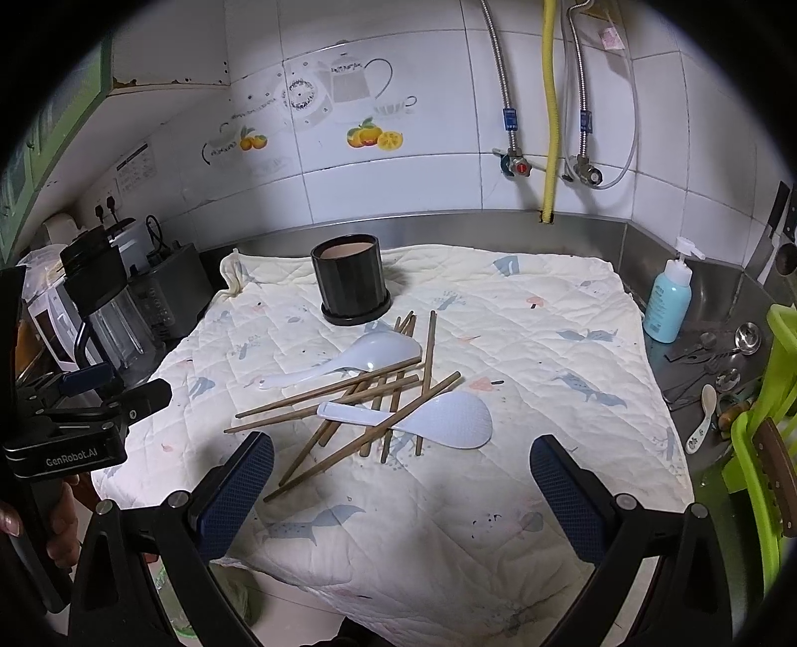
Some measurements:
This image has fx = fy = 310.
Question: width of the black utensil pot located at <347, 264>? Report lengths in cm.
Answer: 9.6 cm

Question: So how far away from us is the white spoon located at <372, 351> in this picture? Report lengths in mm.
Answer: 383 mm

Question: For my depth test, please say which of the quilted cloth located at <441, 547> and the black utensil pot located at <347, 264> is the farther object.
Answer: the black utensil pot

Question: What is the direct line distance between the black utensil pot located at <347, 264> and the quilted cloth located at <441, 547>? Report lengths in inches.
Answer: 13.8 in

